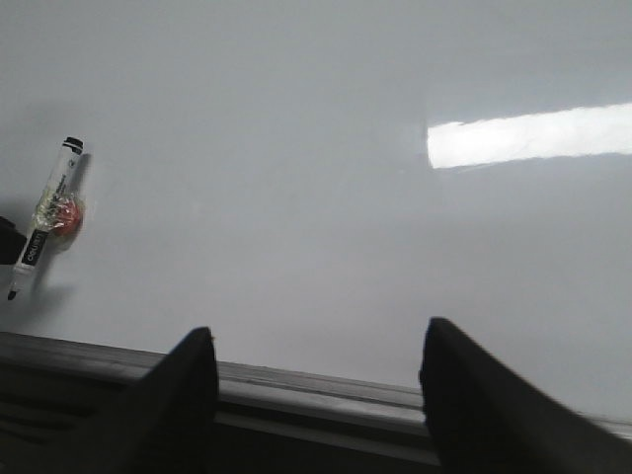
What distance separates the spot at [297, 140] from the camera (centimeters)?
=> 34.9 centimeters
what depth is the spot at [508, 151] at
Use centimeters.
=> 29.1 centimeters
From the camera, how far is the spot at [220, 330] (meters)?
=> 0.333 meters
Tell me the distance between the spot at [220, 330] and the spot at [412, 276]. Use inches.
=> 5.4 inches
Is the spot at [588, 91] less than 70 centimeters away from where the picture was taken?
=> yes
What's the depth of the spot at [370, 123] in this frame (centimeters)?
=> 33.0 centimeters
